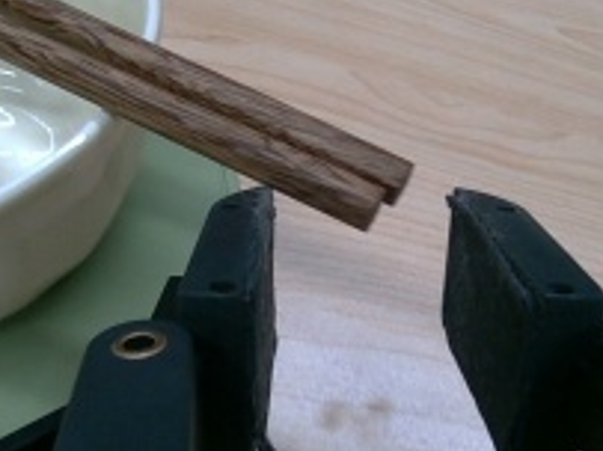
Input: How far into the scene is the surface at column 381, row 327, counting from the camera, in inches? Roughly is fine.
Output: approximately 7 in
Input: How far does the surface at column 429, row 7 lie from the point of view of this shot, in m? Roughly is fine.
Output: approximately 0.26 m
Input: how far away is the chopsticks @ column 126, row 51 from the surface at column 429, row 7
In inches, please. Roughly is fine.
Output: approximately 7 in
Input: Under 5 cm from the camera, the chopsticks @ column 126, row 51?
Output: nope
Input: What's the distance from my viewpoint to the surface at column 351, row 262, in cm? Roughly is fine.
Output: approximately 18 cm
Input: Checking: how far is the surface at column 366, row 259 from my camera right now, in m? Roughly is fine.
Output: approximately 0.19 m
